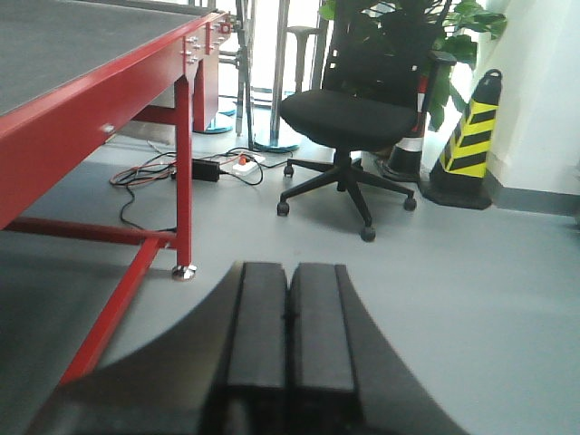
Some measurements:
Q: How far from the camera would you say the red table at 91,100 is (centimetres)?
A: 63 centimeters
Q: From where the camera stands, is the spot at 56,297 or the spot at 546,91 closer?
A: the spot at 56,297
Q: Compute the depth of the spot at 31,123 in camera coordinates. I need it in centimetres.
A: 50 centimeters
